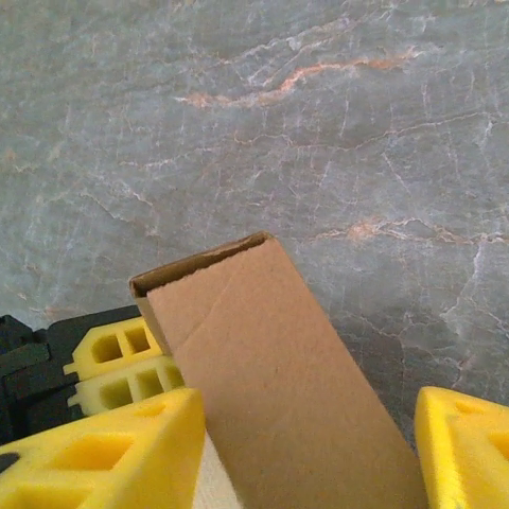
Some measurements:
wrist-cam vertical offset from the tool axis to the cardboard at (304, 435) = 0.6 cm down.
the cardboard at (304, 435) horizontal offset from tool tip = 0.1 cm left.
